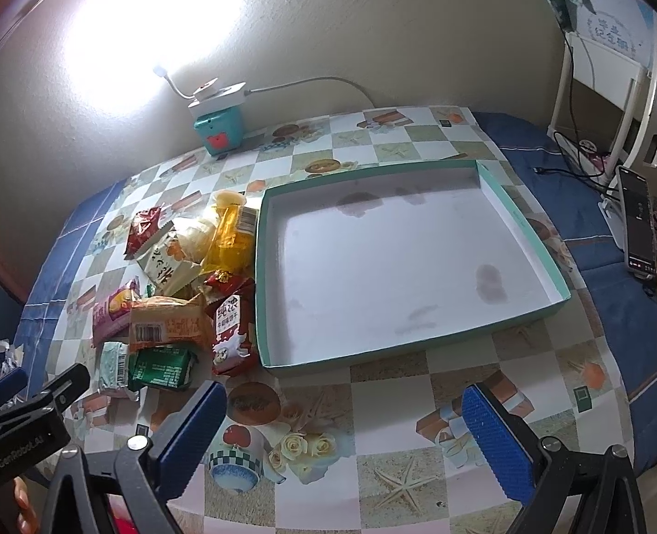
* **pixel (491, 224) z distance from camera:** 0.301 metres
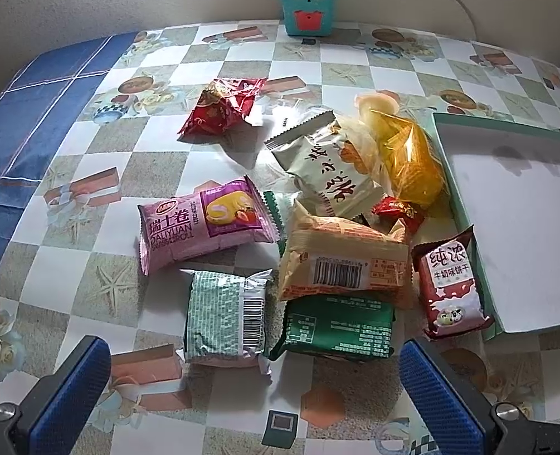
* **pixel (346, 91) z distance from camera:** 0.387 metres
